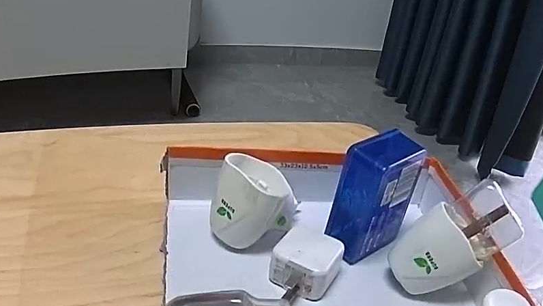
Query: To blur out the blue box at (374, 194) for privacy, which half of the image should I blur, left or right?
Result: Right.
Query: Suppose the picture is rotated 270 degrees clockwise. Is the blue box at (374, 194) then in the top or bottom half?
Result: Top.
